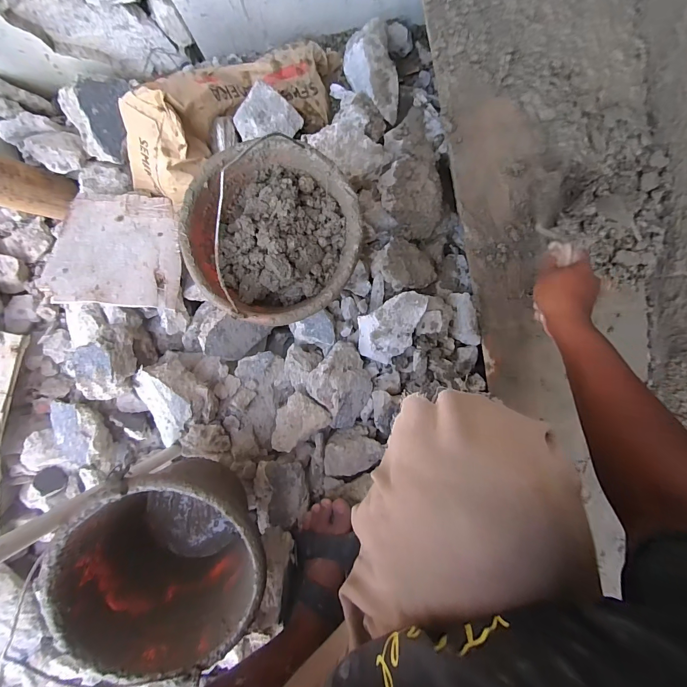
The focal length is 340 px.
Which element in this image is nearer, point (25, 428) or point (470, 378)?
point (470, 378)

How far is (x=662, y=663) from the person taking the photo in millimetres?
163

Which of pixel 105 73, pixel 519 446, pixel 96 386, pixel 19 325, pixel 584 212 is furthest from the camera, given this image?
pixel 19 325

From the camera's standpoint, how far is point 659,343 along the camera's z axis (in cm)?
64.4

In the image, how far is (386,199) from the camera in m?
0.623

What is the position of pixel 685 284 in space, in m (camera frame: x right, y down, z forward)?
(0.561, -0.099, 0.573)

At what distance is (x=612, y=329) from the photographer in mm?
651

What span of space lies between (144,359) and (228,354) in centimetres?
16.2

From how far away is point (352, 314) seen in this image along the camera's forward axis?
2.078 feet

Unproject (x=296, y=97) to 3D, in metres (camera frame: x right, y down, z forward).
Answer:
(-0.097, -0.502, 0.678)

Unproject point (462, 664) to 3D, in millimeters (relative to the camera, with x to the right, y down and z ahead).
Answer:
(67, 180, 202)

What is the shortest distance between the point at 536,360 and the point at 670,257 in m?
0.271

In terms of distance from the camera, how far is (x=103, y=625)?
43.8cm

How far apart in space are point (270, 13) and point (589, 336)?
0.804 m

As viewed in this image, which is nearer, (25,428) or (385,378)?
(385,378)

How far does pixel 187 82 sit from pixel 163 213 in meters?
0.232

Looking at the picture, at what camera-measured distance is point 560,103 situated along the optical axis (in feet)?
1.800

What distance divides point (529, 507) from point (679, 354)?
2.038 ft

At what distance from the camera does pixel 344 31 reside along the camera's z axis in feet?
2.343

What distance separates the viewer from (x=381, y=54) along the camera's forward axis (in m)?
0.641

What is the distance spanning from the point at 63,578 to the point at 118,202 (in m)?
0.621

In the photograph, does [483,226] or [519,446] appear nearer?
[519,446]

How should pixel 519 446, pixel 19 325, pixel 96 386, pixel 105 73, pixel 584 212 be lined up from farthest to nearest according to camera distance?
pixel 19 325 → pixel 105 73 → pixel 96 386 → pixel 584 212 → pixel 519 446
